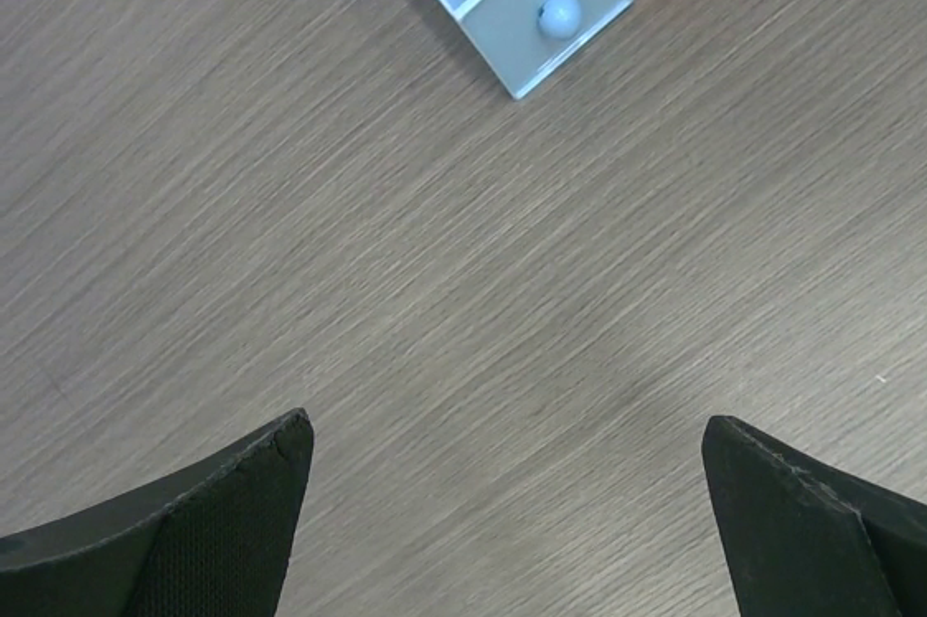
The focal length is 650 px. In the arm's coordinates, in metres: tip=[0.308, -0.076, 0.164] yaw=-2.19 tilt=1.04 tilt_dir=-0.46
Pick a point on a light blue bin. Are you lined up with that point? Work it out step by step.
Light blue bin: at (530, 4)
Spot straight below the gripper: (605, 430)
Gap right in the image ~ -0.020 m
Gap up in the image ~ 0.174 m
Image right, in the arm's axes = (cos(yaw), sin(yaw)) = (cos(-2.19), sin(-2.19)) = (-0.580, -0.814)
Image up, in the arm's axes = (-sin(yaw), cos(yaw)) = (0.814, -0.580)
Move = gap right * image right + gap up * image up = -0.020 * (-0.580, -0.814) + 0.174 * (0.814, -0.580) = (0.153, -0.085) m
New position = tip + move = (0.308, -0.076) + (0.153, -0.085) = (0.461, -0.161) m
Length of the move = sqrt(0.153**2 + (-0.085)**2) = 0.175 m
Lined up (within 0.02 m)? 0.175 >= 0.02, so no
